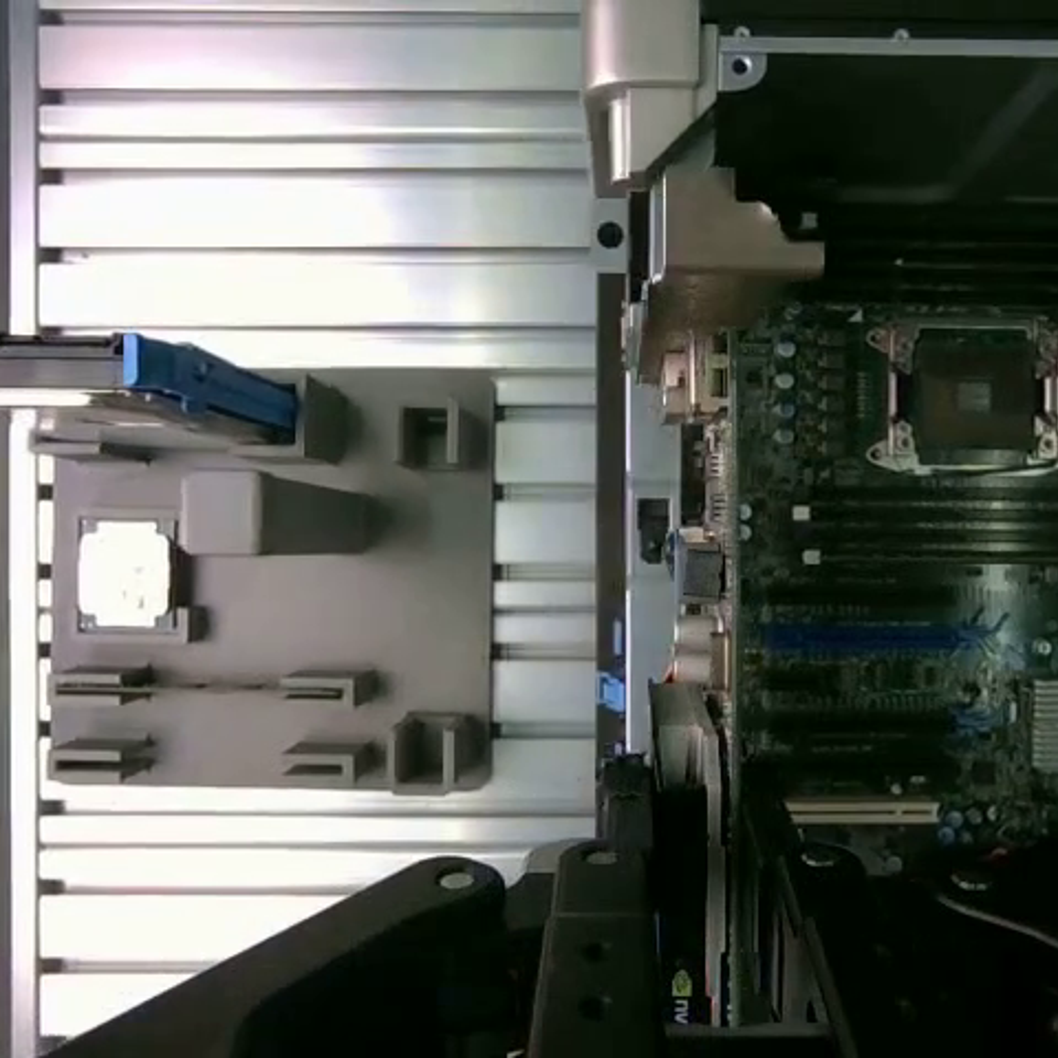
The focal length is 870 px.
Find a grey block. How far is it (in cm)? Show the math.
Pixel: (239, 512)
Endpoints: (274, 477), (274, 554)
Size in pixels = 554 − 477 = 77 px
Real size ≈ 2.7 cm
Distance = focal length × real size ÷ size in pixels = 870 × 2.7 ÷ 77 = 30.5 cm
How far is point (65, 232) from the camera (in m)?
0.436
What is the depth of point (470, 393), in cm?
43.1
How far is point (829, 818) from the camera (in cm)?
40.2
